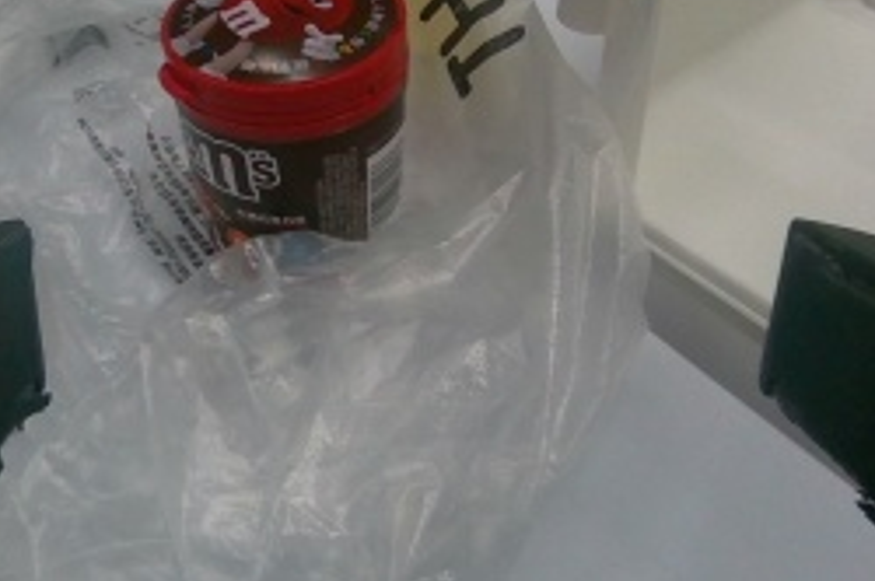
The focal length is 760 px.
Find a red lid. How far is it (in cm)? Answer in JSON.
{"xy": [288, 99], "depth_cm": 17.6}
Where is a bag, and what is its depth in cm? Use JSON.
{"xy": [295, 397], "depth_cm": 16.8}
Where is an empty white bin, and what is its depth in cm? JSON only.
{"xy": [824, 47], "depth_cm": 29.4}
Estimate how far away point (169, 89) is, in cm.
18.7
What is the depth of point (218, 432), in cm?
16.3
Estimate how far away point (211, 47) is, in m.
0.186
